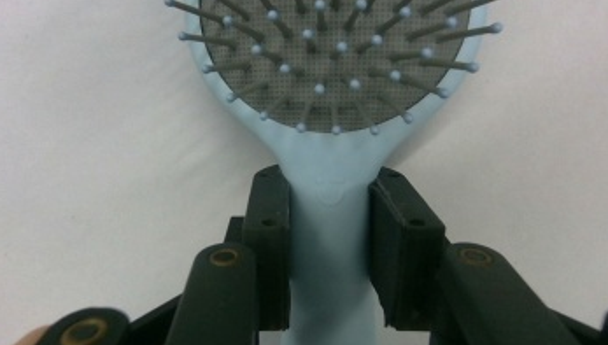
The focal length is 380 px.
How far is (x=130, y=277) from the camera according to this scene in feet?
0.41

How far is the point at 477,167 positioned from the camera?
0.13 meters

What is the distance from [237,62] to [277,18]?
1.3 centimetres

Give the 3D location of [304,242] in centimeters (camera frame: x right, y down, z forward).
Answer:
(0.0, 1.6, 8.9)

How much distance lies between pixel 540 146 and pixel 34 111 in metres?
0.17

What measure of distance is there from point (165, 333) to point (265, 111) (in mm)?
48

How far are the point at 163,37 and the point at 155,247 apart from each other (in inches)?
2.71

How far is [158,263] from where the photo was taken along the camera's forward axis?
124 millimetres

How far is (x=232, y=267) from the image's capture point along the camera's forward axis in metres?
0.07

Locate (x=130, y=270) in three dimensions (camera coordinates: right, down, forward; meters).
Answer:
(-0.057, 0.032, 0.123)

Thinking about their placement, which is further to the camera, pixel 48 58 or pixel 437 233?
pixel 48 58

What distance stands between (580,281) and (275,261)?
0.11 meters

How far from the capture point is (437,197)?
0.13m

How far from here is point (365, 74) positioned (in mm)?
82

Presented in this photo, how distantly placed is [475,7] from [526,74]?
5.9cm

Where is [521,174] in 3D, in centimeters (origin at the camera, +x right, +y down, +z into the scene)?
(7.2, 0.1, 12.7)

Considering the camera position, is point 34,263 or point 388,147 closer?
point 388,147

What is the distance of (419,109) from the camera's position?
0.08m

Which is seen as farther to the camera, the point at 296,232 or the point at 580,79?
the point at 580,79

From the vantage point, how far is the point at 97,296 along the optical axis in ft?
0.40

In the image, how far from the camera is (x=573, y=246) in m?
0.13
